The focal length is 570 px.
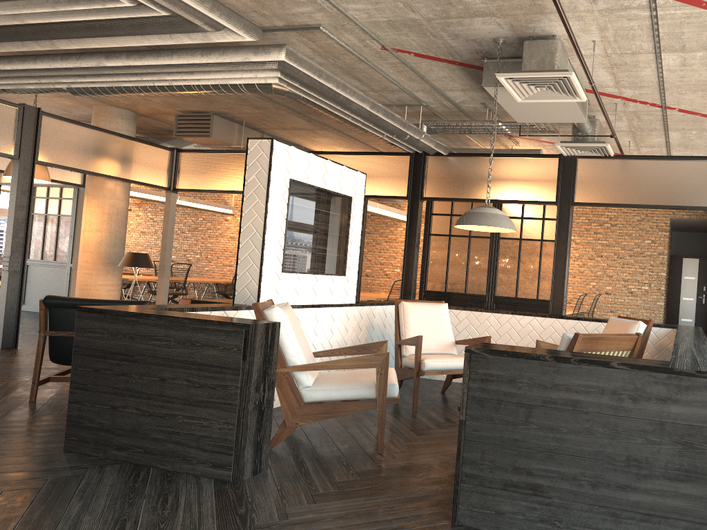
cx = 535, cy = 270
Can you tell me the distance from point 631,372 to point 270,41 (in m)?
4.47

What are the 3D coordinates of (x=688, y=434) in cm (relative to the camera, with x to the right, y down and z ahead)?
(64, 69, 242)

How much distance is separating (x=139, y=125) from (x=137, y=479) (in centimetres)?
765

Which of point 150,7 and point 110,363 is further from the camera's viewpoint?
point 150,7

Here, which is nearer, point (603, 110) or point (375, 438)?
point (375, 438)

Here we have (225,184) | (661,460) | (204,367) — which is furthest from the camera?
(225,184)

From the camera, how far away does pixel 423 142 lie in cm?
671

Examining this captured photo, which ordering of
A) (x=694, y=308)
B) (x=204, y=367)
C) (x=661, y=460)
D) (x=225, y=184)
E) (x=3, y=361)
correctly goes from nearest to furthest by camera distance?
(x=661, y=460)
(x=204, y=367)
(x=3, y=361)
(x=225, y=184)
(x=694, y=308)

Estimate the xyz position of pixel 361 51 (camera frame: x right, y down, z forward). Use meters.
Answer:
(-1.56, -1.96, 5.12)

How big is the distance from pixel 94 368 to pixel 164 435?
0.61 meters

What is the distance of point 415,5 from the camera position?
418cm

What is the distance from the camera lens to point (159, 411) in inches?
122

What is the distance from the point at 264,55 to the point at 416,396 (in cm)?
293

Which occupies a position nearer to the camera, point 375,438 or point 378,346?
point 375,438

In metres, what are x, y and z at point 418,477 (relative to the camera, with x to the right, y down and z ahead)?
(-0.66, 1.17, 3.25)

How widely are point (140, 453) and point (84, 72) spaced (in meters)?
3.78

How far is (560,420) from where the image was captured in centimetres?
256

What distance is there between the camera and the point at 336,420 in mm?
4355

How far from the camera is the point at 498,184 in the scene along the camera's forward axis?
713 cm

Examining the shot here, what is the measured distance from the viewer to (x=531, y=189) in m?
7.02

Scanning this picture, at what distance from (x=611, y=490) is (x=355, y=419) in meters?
2.59

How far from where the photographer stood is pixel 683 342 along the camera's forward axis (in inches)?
150

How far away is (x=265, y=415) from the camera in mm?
3147
